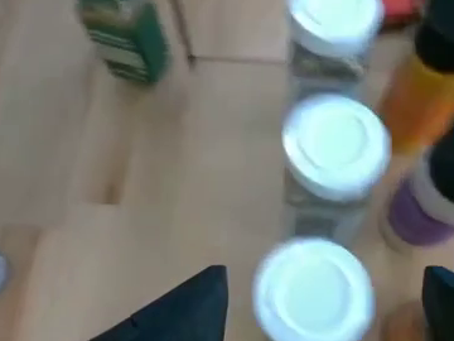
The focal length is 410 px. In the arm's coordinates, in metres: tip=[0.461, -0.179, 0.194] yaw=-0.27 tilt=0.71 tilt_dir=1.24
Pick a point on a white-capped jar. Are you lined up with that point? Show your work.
White-capped jar: pixel (315, 294)
Where the gripper would land if lowered straight down: (315, 297)
Error right in the picture ≈ 0.000 m
Error up in the picture ≈ 0.000 m
Picture right, in the arm's axes = (cos(yaw), sin(yaw)) = (cos(-0.27), sin(-0.27)) = (0.964, -0.267)
Picture up, in the arm's axes = (-sin(yaw), cos(yaw)) = (0.267, 0.964)
Move = error right · picture right + error up · picture up = 0.000 · (0.964, -0.267) + 0.000 · (0.267, 0.964) = (0.000, 0.000) m
Goal = tip + move = (0.461, -0.179) + (0.000, 0.000) = (0.461, -0.179) m
Length of the move = √(0.000² + 0.000²) = 0.000 m
Lined up (within 0.02 m)? 0.000 < 0.02, so yes
